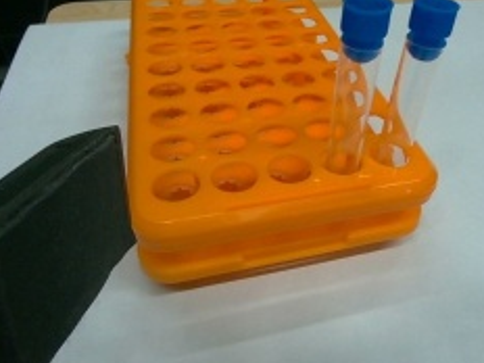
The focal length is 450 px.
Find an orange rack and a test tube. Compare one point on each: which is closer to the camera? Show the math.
Orange rack: at (243, 207), depth ≈ 17.0 cm
Test tube: at (366, 5), depth ≈ 14.3 cm
Depths: 14.3 < 17.0
Closer to the camera: test tube
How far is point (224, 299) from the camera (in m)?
0.19
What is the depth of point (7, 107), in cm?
28.5
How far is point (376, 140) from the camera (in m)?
0.20
